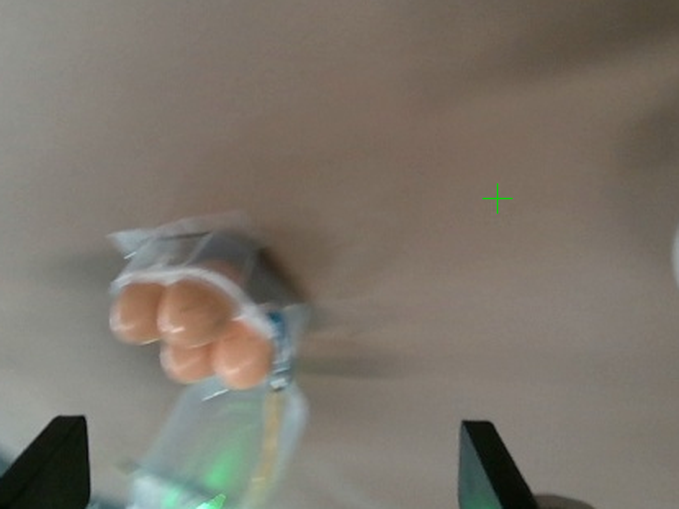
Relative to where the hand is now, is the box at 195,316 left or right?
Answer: left
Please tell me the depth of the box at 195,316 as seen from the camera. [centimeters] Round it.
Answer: 36 centimetres
